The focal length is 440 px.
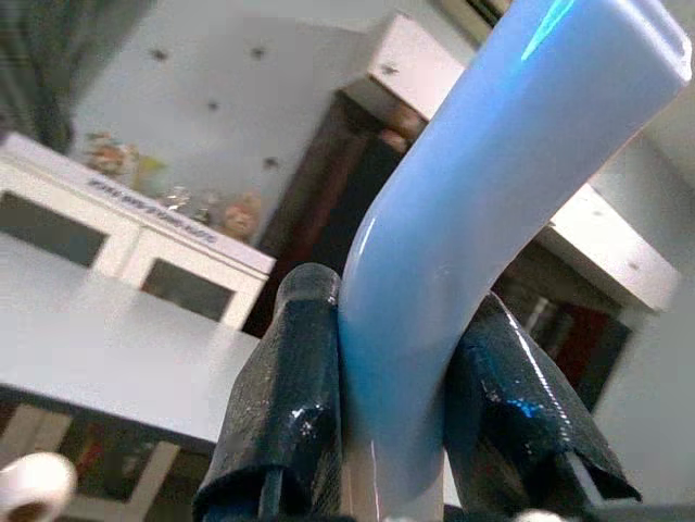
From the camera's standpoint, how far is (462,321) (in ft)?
0.221

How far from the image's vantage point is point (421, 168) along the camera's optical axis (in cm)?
6.5

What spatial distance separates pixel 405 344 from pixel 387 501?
0.031 meters

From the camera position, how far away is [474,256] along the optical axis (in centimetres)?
6.4

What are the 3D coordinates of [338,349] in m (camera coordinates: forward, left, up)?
(0.071, 0.002, -0.015)

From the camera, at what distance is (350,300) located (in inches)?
2.75

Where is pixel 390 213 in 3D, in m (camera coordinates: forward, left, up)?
(0.067, -0.006, 0.007)

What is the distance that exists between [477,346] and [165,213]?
1.124 m

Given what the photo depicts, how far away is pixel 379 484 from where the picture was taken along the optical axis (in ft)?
0.248

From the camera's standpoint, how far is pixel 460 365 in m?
0.066

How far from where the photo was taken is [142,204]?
1.059 metres

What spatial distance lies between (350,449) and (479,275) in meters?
0.036

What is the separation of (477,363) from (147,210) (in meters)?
1.128

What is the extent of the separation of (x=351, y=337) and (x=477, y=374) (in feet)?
0.064

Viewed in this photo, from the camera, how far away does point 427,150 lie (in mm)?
66

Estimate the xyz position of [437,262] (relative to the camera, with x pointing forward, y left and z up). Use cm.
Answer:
(6.4, -1.3, -0.1)

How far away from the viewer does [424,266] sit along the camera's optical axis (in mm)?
64
